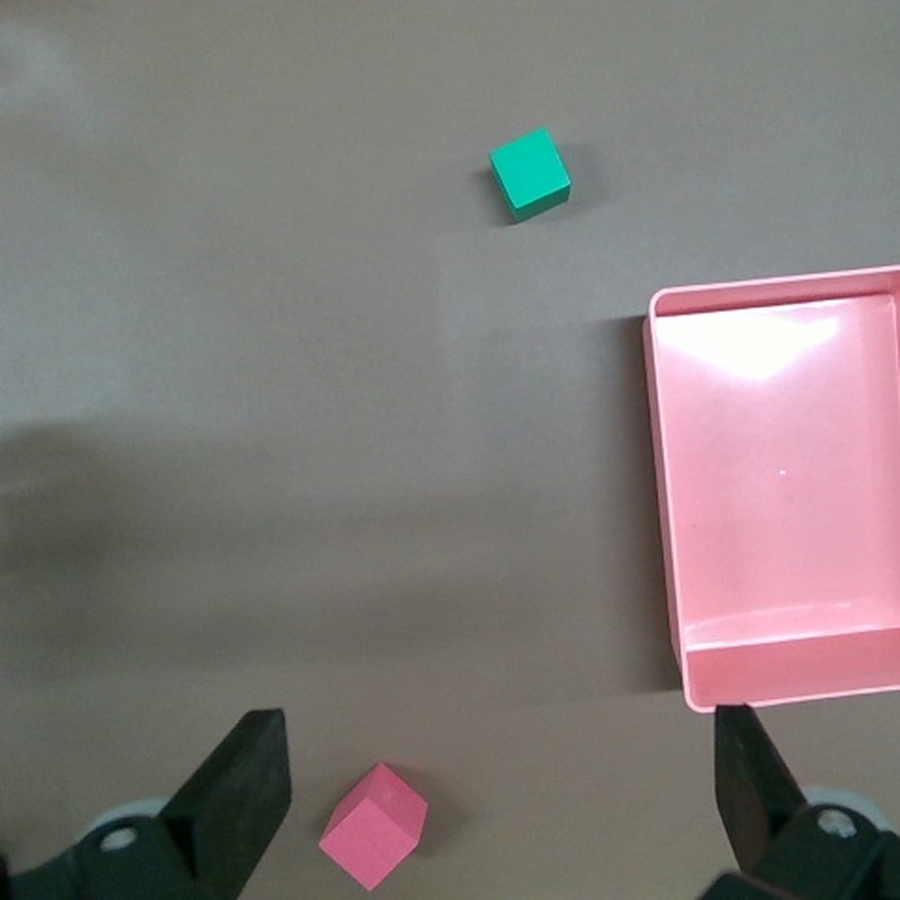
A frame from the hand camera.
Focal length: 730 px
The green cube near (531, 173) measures 5cm across.
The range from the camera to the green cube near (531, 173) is 57cm.
